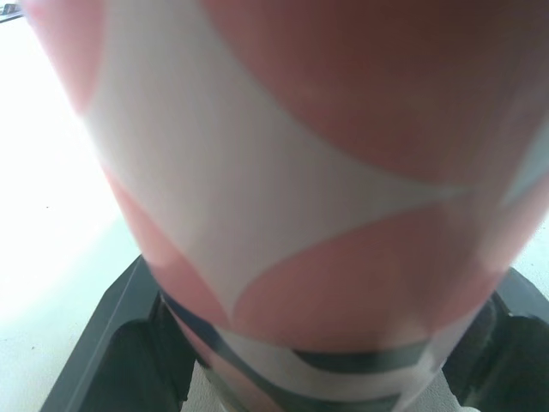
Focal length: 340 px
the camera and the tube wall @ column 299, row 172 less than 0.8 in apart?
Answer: no
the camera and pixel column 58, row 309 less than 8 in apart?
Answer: yes
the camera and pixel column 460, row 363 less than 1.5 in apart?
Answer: no
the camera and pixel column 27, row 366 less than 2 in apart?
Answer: no
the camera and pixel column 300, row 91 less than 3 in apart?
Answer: yes
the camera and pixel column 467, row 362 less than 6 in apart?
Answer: yes
